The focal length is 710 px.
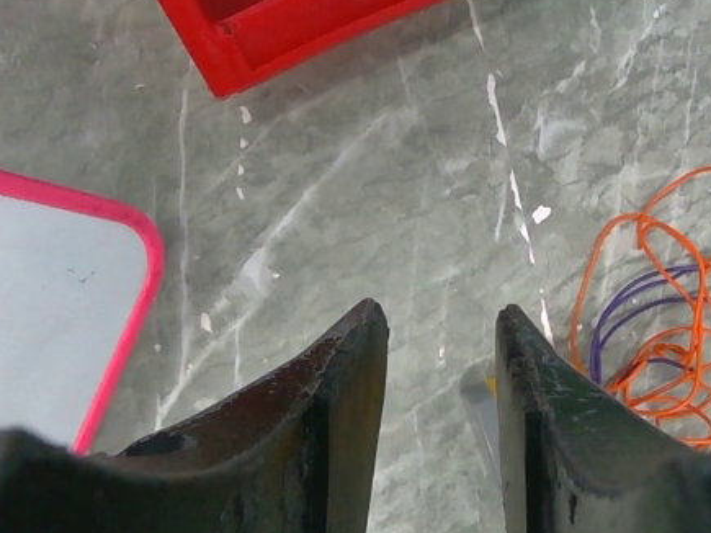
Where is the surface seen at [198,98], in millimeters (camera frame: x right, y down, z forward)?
(-59, -65, 283)

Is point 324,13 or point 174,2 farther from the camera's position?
point 324,13

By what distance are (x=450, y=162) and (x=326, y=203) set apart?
5.4 cm

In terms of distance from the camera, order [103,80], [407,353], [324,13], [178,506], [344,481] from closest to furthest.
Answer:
[178,506]
[344,481]
[324,13]
[103,80]
[407,353]

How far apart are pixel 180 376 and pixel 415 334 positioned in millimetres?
94

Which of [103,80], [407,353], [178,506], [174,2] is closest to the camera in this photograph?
[178,506]

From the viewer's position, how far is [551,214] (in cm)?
29.9

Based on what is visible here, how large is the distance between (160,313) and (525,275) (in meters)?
0.149

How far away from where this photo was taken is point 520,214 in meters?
0.298

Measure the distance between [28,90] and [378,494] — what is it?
0.683 feet

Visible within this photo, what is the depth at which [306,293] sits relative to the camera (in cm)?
29.3

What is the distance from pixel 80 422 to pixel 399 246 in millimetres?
131

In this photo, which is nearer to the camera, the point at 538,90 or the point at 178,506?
the point at 178,506

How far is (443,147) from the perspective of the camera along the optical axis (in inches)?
11.53

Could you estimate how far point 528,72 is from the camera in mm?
293

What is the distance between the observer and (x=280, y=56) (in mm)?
252

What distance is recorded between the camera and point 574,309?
30.4cm

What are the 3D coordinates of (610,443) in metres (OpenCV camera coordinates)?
(0.027, 0.019, 0.073)

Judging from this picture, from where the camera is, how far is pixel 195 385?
293 mm

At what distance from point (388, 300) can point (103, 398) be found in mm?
110

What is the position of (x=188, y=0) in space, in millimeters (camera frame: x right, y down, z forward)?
(-50, -81, 221)

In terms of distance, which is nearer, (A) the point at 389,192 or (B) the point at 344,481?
(B) the point at 344,481

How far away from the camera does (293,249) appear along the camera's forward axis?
29.1 centimetres
